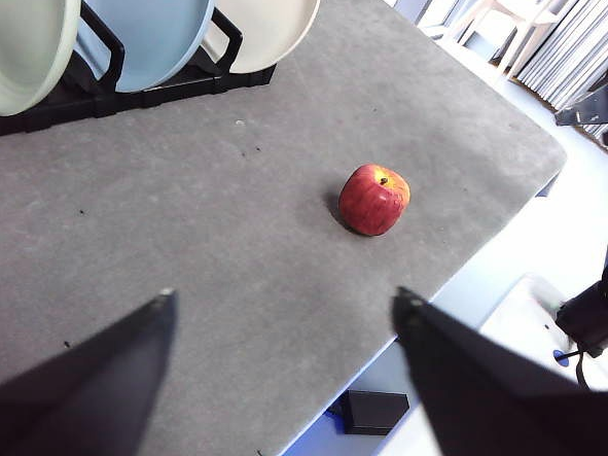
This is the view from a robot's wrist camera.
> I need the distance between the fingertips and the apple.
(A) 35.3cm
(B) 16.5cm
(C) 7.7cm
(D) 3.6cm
A
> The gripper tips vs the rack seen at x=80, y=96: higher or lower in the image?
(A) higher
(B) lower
B
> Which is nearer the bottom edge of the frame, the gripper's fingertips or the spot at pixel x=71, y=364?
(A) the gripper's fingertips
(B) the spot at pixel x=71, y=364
B
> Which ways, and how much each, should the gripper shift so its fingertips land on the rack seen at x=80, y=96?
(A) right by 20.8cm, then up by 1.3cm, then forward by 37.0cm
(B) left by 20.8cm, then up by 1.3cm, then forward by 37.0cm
B
